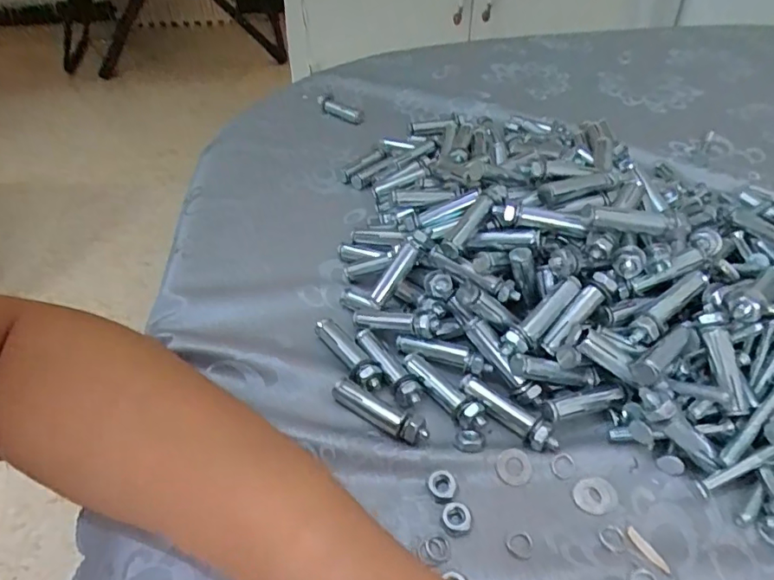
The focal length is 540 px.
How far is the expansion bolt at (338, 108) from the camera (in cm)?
50.5
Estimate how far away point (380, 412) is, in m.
0.267
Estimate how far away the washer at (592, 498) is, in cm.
24.5
